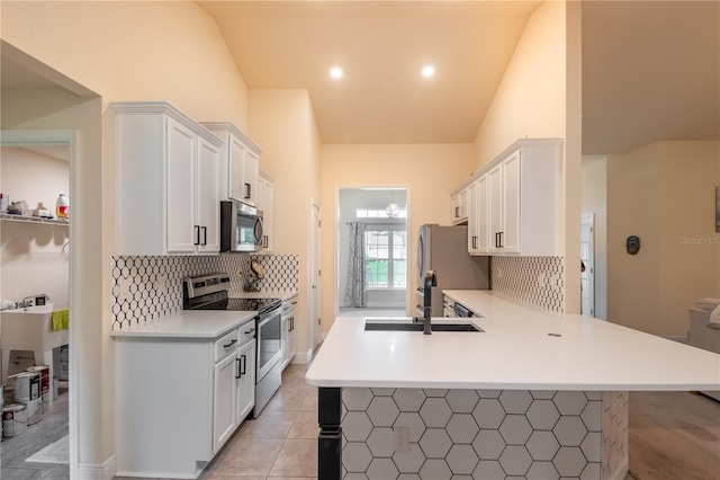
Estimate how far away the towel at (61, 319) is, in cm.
335.0
